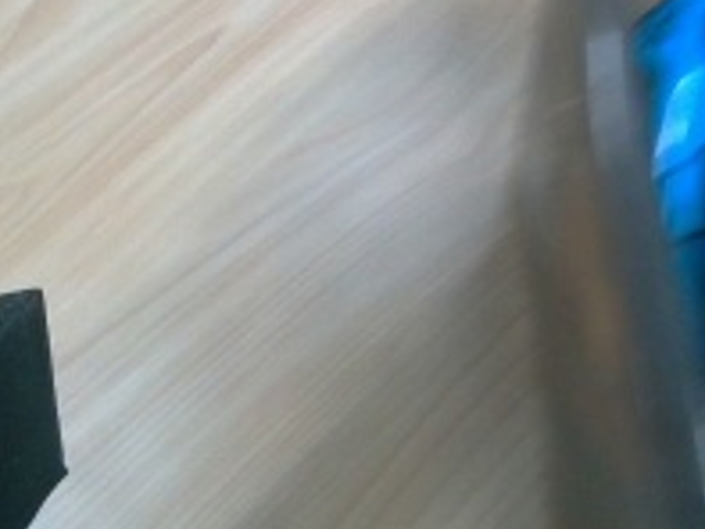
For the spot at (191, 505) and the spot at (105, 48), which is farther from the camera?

the spot at (105, 48)

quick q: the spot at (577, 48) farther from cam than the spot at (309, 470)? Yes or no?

yes

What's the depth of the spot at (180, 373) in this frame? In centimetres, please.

24.4 cm

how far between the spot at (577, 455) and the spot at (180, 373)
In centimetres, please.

12.5 cm

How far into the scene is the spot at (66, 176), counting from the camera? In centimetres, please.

27.4 cm

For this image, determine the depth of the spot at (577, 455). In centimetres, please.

23.3 cm

